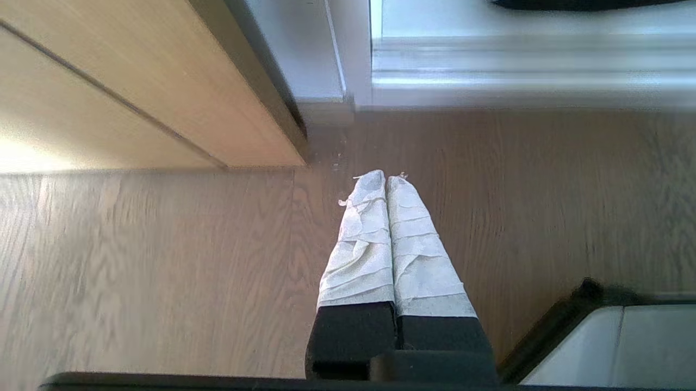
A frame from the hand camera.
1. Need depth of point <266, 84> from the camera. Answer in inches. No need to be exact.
16 in
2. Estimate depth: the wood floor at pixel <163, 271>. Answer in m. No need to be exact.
0.65 m
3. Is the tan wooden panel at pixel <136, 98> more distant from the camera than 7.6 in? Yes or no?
Yes
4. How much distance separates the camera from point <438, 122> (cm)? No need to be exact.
66 cm
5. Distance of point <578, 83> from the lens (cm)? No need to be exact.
59 cm
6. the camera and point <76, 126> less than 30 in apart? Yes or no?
Yes
